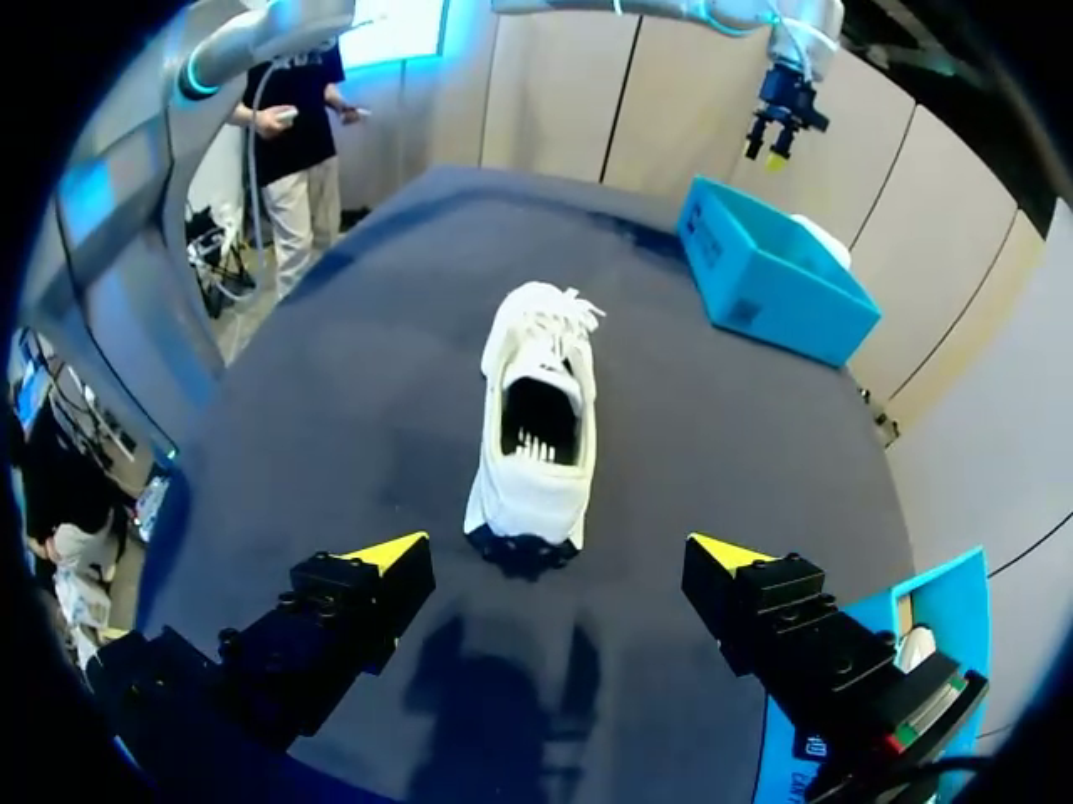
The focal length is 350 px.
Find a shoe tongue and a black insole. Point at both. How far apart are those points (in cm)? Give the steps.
Shoe tongue: pixel (539, 364), depth ≈ 23.6 cm
Black insole: pixel (545, 422), depth ≈ 27.9 cm
Difference in the image plane ≈ 4.1 cm
Depth difference = 27.9 - 23.6 = 4.3 cm
Total distance = √(difference in the image plane² + depth difference²) = √(4.1² + 4.3²) = 5.9 cm
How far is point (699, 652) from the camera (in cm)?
22.4
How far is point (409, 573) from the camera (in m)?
0.102
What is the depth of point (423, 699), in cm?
17.6
